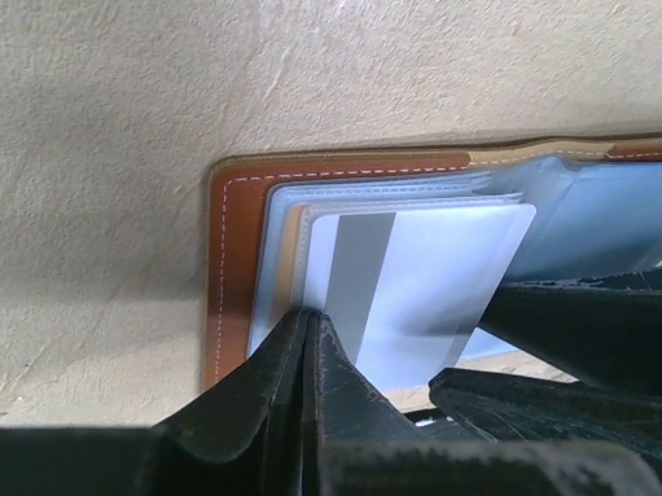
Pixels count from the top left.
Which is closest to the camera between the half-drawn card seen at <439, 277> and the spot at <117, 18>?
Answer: It looks like the spot at <117, 18> is nearer.
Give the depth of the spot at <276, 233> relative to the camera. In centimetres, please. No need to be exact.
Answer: I'd say 12 centimetres.
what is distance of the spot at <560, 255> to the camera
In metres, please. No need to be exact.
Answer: Close to 0.17 metres.
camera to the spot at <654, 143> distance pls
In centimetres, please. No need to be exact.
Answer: It's 15 centimetres away.
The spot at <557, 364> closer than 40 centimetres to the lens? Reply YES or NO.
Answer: YES
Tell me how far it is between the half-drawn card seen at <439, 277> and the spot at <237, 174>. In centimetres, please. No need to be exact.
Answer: Straight line: 6 centimetres.
